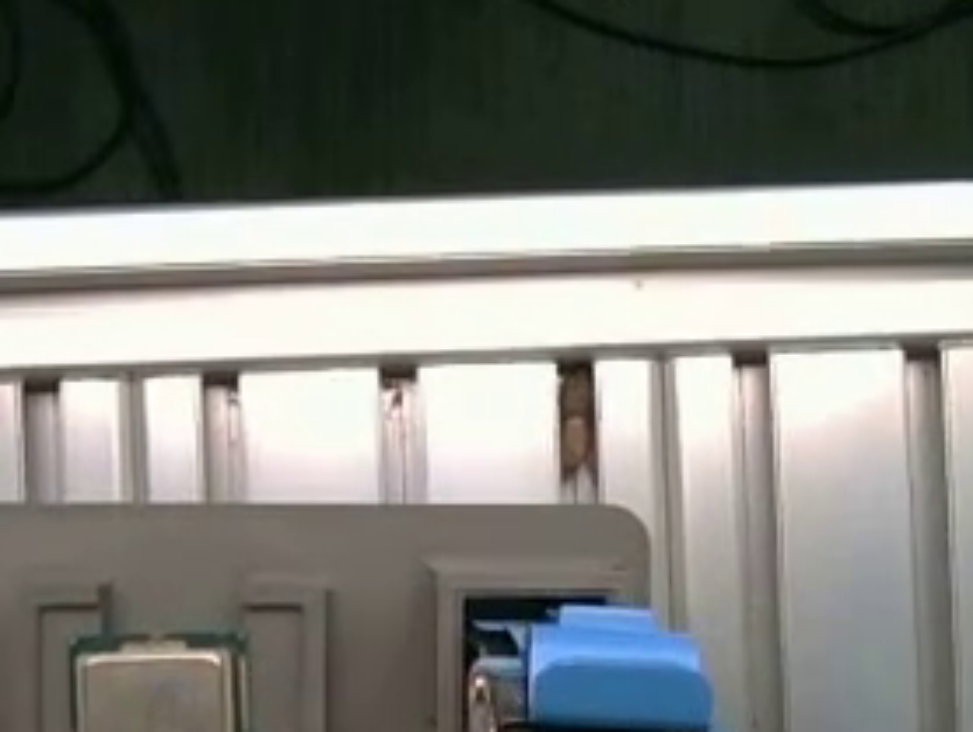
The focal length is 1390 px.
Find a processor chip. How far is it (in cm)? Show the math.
Position in the image: (155, 698)
Edge pixels: (74, 727), (242, 721)
Size in the image = √((242 − 74)² + (727 − 721)²) = 168 px
True size ≈ 3.5 cm
Distance = focal length × true size / size in the image = 1390 × 3.5 / 168 = 29.0 cm
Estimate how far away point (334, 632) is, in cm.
30.0
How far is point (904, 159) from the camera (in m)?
1.169
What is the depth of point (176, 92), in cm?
114.2
